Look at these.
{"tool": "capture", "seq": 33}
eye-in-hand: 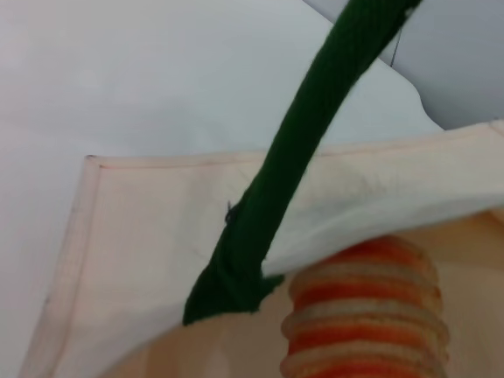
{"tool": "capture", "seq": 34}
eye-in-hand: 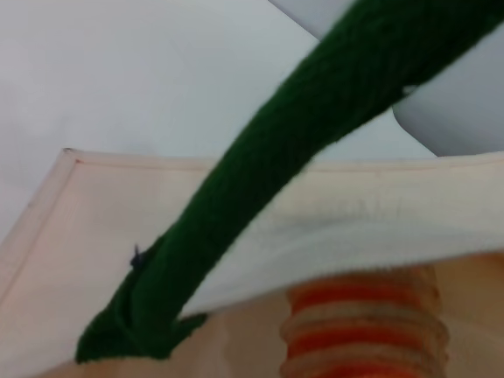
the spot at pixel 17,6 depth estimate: 52.1 centimeters.
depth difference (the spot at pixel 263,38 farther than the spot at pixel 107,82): 9.6 centimeters.
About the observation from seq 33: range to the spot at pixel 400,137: 46.6 centimeters.
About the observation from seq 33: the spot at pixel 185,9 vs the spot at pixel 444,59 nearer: The spot at pixel 444,59.
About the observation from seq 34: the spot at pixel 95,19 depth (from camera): 52.3 centimeters.
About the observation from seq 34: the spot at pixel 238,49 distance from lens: 52.9 centimeters.
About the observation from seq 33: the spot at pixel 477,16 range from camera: 46.1 centimeters.
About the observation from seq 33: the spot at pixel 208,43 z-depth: 54.6 centimeters.
